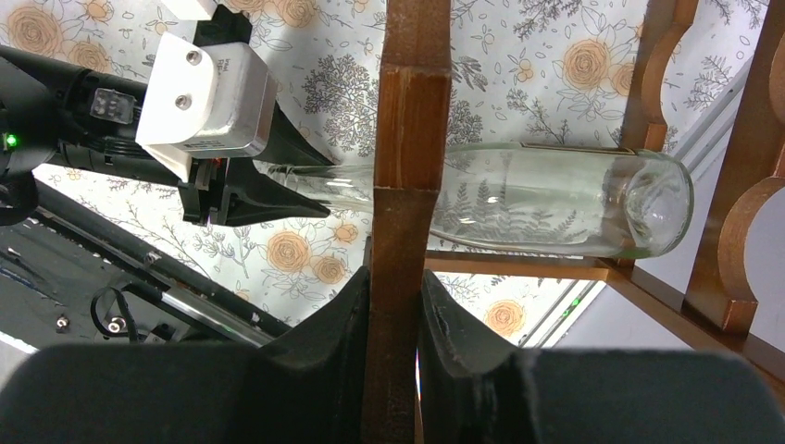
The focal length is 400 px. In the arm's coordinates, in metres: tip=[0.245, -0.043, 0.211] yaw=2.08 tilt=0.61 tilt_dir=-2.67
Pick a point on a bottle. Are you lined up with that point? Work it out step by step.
Bottle: pixel (541, 199)
Where the gripper would land if lowered straight down: (394, 275)
Error right in the picture ≈ 0.119 m
Error up in the picture ≈ -0.006 m, after correcting for the viewing angle (in raw pixels, the point is above the landing spot)
Picture right, in the arm's axes = (cos(yaw), sin(yaw)) = (cos(2.08), sin(2.08)) = (-0.487, 0.873)
Picture up, in the arm's axes = (-sin(yaw), cos(yaw)) = (-0.873, -0.487)
Move = error right × picture right + error up × picture up = 0.119 × (-0.487, 0.873) + (-0.006) × (-0.873, -0.487) = (-0.053, 0.107) m
New position = tip + move = (0.245, -0.043) + (-0.053, 0.107) = (0.192, 0.064) m
Distance to move = √((-0.053)² + 0.107²) = 0.119 m
Lined up (within 0.02 m)? 0.119 ≥ 0.02, so no
